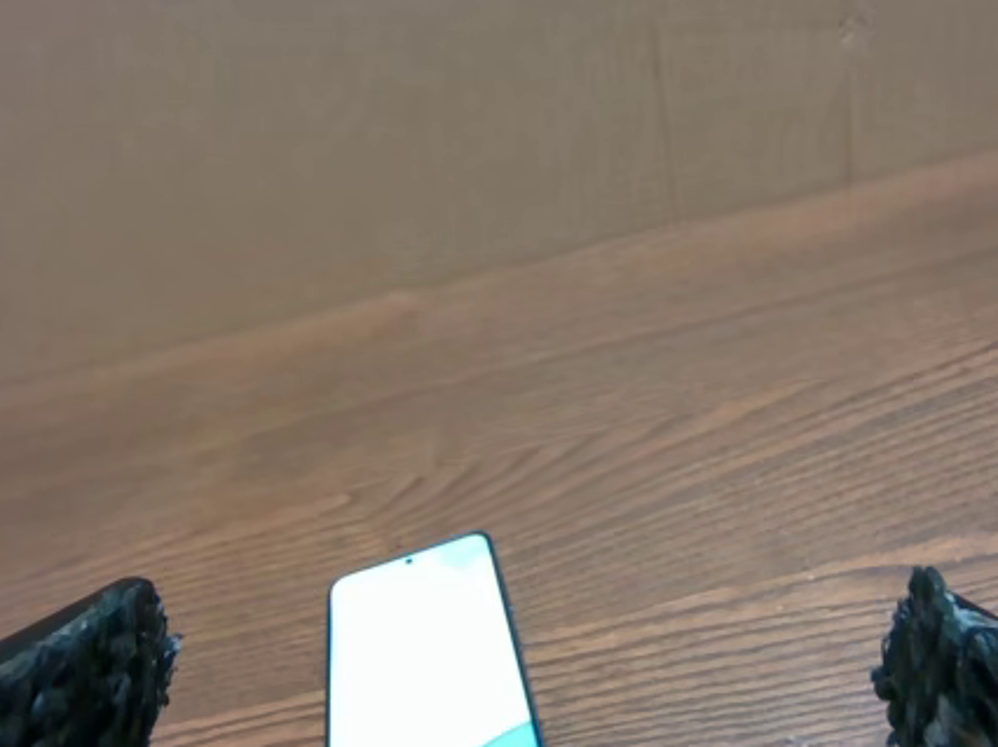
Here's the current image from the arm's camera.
need to line the fingers up with the phone, which way, left or right? Tell me briefly. Going by the photo, left.
In the direction the gripper is pointing, how far off is the phone? In mm, please. Tell me briefly. Roughly 121 millimetres.
State the up/down offset of the phone from the gripper's pointing line in the gripper's frame. In mm, please. Tell me briefly. Nudge it 162 millimetres down.
